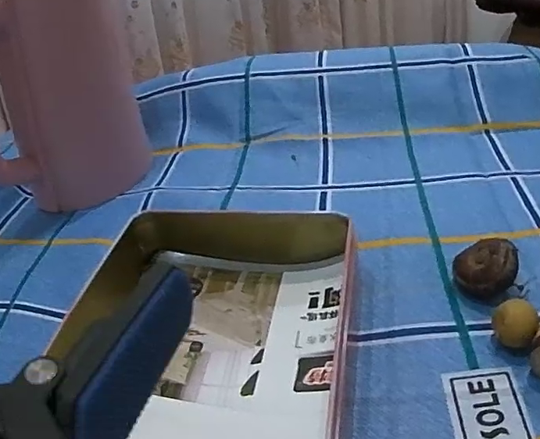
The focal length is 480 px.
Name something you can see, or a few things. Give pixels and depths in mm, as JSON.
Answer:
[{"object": "pink kettle", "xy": [46, 82], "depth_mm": 369}, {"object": "stool", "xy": [536, 4], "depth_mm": 1658}, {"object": "dark fruit", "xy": [484, 265], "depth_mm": 256}]

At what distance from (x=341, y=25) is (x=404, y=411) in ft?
5.24

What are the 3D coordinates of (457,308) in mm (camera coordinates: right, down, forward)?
(107, 55, 263)

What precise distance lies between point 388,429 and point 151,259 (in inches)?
7.85

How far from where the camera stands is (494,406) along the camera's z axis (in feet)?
0.67

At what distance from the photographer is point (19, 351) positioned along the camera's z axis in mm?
287

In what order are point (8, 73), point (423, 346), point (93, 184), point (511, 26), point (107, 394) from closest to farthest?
point (107, 394) < point (423, 346) < point (8, 73) < point (93, 184) < point (511, 26)

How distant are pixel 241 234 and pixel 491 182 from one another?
20.2cm

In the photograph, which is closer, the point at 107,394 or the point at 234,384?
the point at 107,394

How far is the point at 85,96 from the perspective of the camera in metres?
0.39

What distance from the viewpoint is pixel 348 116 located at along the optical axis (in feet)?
1.50

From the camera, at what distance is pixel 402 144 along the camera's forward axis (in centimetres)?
42.4

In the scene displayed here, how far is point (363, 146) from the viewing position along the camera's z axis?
1.420ft

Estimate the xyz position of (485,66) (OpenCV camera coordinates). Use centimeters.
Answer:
(21.6, -15.3, 43.0)

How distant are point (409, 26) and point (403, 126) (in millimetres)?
1801

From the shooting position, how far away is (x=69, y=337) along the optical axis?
24.3 cm

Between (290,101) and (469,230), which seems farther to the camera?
(290,101)

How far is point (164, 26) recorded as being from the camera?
1.12m
